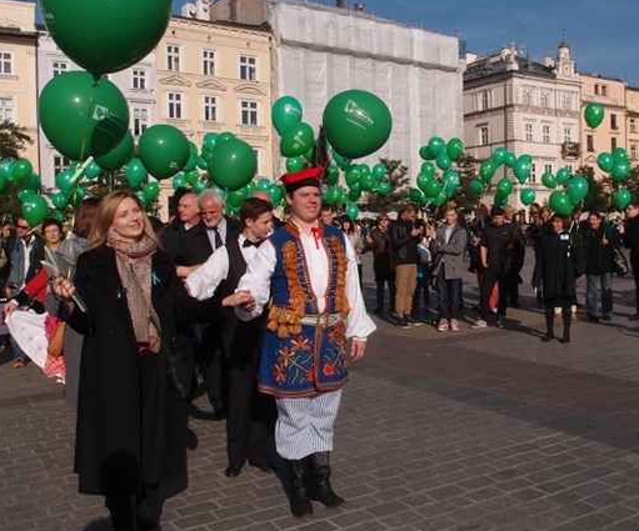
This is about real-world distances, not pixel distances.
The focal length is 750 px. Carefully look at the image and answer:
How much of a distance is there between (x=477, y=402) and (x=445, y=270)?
4.69m

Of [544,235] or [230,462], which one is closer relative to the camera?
[230,462]

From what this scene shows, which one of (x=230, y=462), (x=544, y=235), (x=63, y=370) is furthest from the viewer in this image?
(x=544, y=235)

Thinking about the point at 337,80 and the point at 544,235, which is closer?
the point at 544,235

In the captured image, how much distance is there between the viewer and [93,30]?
210 inches

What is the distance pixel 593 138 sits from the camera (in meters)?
72.2

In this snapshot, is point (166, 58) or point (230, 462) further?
point (166, 58)

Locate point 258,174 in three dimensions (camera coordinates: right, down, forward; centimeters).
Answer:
(-394, -588, 4860)

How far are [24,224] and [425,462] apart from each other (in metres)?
7.71

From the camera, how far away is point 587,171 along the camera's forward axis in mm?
50552

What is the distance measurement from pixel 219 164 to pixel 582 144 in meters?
66.2

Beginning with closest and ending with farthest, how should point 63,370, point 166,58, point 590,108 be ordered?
point 63,370 < point 590,108 < point 166,58

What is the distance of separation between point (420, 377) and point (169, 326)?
4.47 m

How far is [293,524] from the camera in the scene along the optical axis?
14.4ft

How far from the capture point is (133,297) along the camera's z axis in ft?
13.2

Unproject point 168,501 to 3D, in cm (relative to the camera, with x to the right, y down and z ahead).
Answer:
(-95, 149, 482)

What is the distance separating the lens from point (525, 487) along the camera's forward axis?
4.82m

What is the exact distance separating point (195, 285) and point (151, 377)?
681 mm

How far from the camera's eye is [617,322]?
1197cm

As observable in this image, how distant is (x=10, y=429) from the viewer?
6613mm

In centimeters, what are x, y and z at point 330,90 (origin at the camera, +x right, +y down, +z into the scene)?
(75, -1165, 5005)

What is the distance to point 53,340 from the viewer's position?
5474mm

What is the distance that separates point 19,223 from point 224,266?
7233 mm
